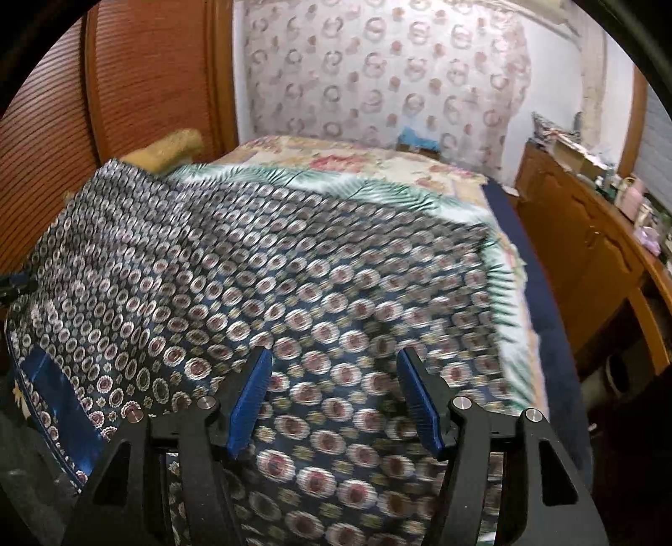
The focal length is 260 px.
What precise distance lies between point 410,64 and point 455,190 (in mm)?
1205

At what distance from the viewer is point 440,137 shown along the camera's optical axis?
1755 millimetres

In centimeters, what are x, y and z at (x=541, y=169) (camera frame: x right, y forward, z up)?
(147.4, 137.9, 81.4)

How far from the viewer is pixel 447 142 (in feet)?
5.784

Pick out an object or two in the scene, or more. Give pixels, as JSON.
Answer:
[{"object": "cluttered wooden cabinet", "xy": [588, 235]}]

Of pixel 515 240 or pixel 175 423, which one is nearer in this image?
pixel 175 423

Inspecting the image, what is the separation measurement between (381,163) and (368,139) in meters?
0.846

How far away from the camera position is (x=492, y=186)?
1.237 m

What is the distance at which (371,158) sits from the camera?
1286 mm

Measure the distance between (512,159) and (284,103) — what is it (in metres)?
1.963

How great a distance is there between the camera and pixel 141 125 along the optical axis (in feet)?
2.158

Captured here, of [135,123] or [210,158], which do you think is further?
[210,158]

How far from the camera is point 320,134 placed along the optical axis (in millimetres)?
1946

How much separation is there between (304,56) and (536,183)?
2.000 metres

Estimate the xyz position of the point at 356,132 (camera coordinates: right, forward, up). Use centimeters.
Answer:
(15.1, 188.4, 118.9)

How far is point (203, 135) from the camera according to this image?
3.413 ft

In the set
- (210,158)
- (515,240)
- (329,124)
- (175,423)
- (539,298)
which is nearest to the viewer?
(175,423)

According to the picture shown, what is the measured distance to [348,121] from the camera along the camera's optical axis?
1.831 m
